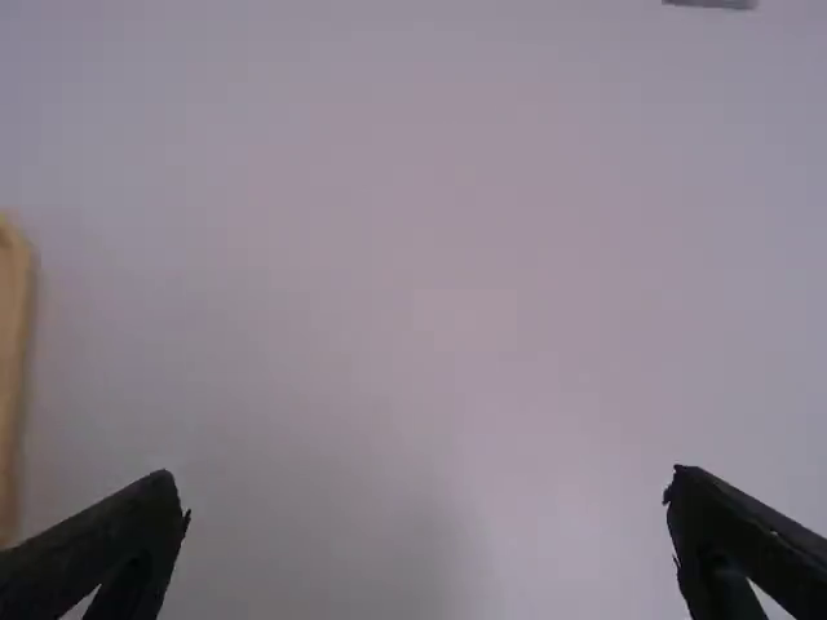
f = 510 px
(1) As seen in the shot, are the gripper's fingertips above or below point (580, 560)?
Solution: Above.
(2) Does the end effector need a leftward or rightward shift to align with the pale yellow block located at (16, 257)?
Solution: Left.
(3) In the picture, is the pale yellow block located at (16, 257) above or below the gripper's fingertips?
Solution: Above.
